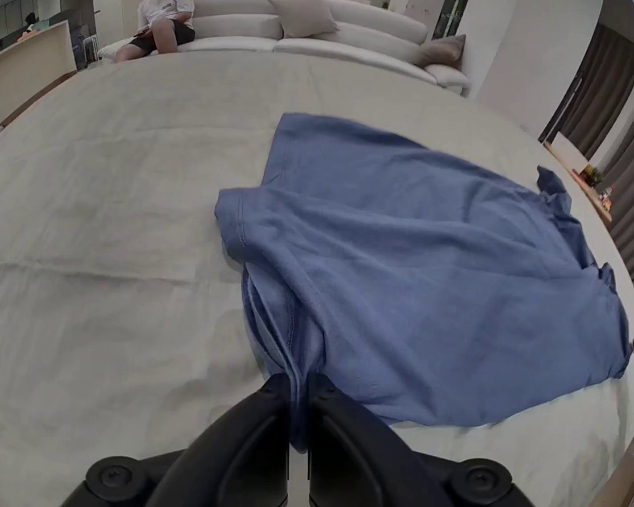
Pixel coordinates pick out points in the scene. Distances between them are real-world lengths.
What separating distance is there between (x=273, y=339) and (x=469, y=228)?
0.213 m

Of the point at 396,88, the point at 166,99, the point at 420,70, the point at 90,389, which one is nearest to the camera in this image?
the point at 90,389

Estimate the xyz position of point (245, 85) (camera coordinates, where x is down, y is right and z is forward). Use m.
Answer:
(-0.300, -0.121, 0.375)

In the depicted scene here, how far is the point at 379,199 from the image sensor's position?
9.43 inches

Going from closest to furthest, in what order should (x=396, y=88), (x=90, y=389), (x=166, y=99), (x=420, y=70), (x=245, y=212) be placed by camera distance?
(x=90, y=389) → (x=245, y=212) → (x=166, y=99) → (x=396, y=88) → (x=420, y=70)

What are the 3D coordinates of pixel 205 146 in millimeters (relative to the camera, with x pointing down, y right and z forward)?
(-122, -123, 249)

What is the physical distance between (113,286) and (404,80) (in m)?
0.861

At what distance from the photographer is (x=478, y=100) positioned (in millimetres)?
1352

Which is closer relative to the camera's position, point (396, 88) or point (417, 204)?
point (417, 204)

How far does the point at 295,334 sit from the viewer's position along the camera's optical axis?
0.495ft

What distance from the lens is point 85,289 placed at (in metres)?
0.136

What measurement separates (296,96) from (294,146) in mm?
172

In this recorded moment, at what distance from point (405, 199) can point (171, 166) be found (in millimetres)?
242

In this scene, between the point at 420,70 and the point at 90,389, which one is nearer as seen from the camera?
the point at 90,389

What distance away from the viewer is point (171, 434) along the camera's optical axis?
4.09 inches

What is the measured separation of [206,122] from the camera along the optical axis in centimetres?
28.1

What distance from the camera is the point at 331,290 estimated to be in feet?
0.556

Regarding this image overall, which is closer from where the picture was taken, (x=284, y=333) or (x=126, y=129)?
(x=284, y=333)

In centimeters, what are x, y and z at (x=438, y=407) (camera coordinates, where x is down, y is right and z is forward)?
(10.6, 8.7, 14.3)

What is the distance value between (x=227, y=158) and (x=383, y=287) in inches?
7.75

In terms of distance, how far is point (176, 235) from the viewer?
17.9 centimetres

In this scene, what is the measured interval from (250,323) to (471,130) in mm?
623

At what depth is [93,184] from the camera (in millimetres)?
194
